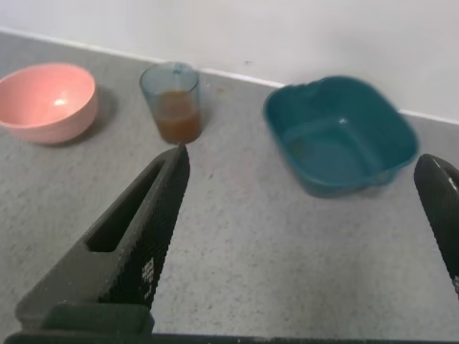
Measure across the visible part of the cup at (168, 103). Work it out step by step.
True size ≈ 7.4 cm
Endpoints: (147, 104), (199, 102)
Size in pixels = √((199 − 147)² + (104 − 102)²) = 52 px
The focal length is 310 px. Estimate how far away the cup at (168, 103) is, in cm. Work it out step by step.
Depth = focal length × true size / size in pixels = 310 × 7.4 / 52 = 44.1 cm
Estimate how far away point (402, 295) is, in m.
0.401
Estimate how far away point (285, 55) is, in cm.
58.7
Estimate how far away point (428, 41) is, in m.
0.512
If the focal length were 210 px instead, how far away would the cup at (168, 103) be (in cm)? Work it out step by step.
Depth = focal length × true size / size in pixels = 210 × 7.4 / 52 = 29.9 cm
